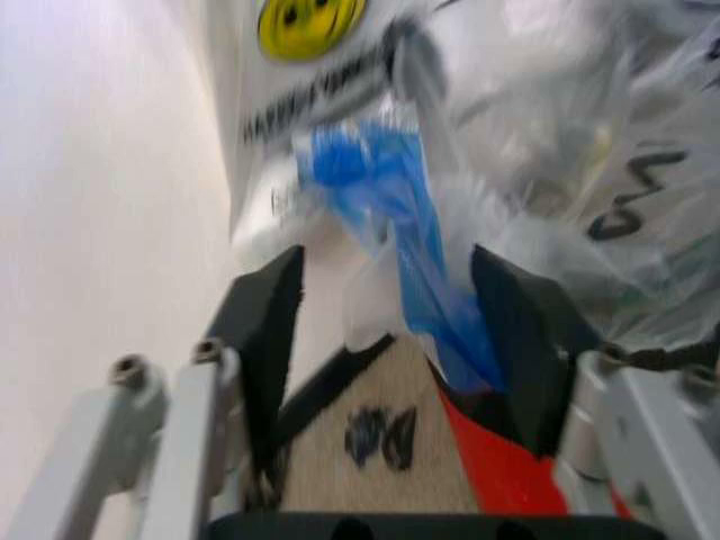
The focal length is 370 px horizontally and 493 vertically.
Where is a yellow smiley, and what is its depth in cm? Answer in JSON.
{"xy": [298, 28], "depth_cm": 37.7}
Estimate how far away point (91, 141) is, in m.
0.33
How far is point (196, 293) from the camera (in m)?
0.41
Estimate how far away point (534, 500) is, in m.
0.27
